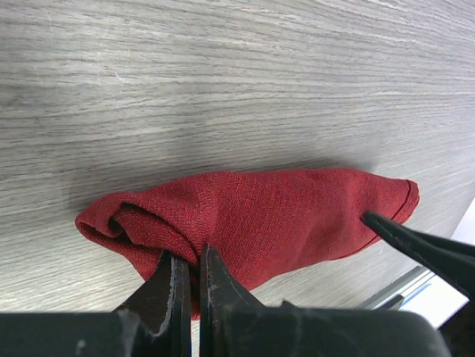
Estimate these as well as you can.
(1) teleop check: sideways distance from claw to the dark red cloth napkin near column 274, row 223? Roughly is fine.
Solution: 0.04 metres to the right
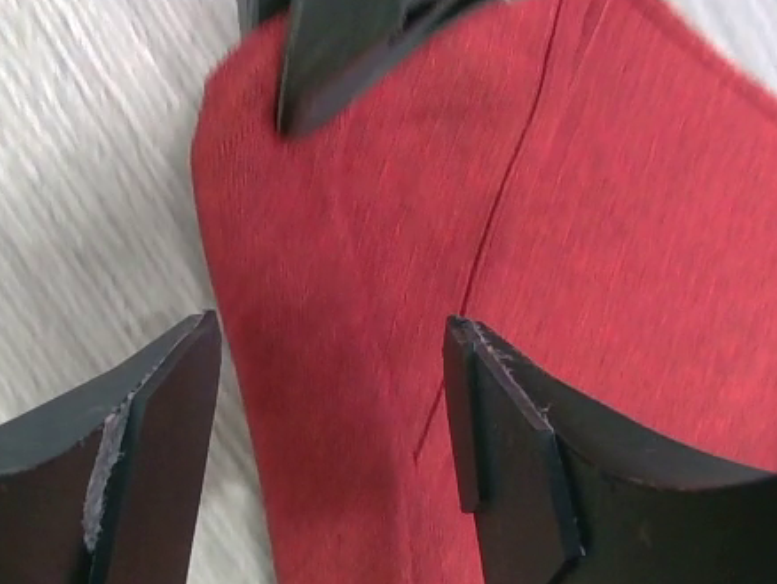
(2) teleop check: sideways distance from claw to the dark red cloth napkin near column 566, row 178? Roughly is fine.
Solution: 0.08 metres to the right
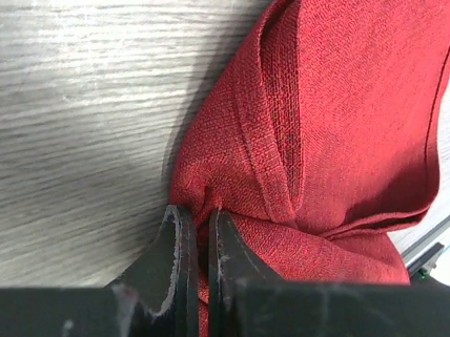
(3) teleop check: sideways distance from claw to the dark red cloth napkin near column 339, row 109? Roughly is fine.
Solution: 0.06 metres to the right
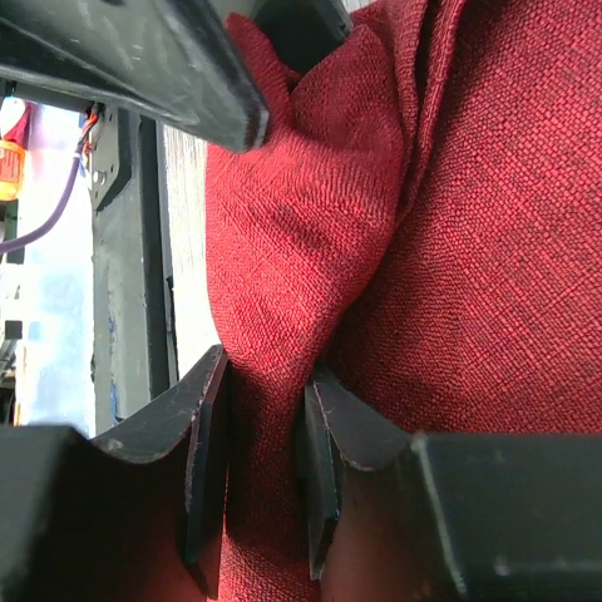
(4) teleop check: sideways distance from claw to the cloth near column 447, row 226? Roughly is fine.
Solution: 0.04 metres to the right
